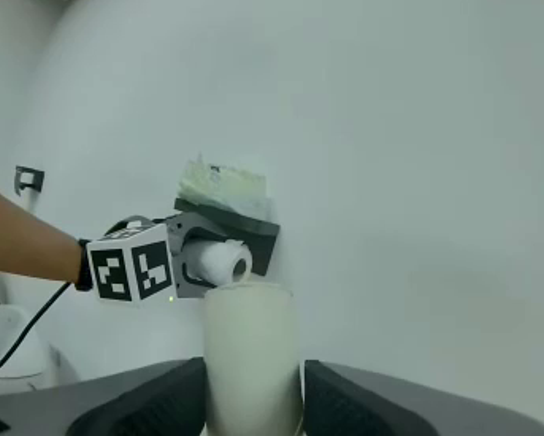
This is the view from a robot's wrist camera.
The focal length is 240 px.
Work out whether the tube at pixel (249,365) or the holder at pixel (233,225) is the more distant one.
The holder.
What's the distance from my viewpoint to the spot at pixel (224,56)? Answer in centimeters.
Approximately 50.5 cm.
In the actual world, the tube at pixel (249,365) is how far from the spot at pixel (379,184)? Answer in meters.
Approximately 0.342 m.
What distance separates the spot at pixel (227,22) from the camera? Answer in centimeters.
Approximately 52.2 cm.
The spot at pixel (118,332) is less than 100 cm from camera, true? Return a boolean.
True
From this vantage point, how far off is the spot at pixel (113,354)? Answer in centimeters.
Approximately 52.9 cm.
